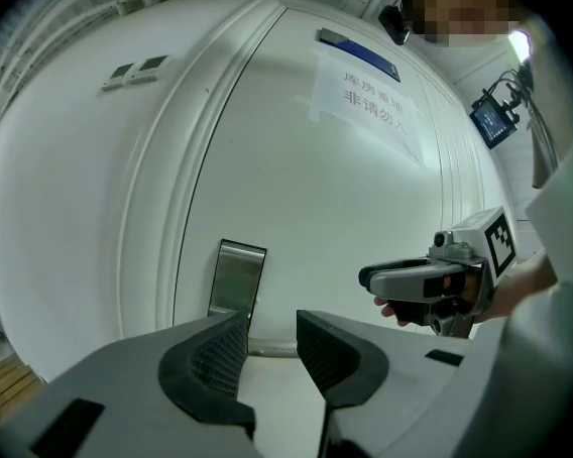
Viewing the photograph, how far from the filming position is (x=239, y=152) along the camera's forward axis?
0.727 ft

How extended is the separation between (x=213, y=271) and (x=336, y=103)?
389 mm

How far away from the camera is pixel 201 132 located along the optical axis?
204 mm

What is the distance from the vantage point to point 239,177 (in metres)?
0.221

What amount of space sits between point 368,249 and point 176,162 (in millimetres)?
354

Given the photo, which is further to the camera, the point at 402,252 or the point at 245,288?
the point at 402,252

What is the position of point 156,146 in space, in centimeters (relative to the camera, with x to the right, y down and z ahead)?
(-19.3, -13.0, 17.2)

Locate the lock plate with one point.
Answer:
(236, 276)

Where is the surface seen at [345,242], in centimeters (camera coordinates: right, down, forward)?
(10.2, 2.3, 25.5)

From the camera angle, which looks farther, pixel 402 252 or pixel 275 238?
pixel 402 252

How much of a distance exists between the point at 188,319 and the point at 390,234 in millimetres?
398

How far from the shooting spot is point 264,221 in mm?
227

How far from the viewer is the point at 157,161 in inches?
6.90

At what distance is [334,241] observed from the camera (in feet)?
0.823

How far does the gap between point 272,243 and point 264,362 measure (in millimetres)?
224

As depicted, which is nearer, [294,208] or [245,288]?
[245,288]

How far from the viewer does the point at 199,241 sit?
204mm

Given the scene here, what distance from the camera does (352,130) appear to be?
266 millimetres
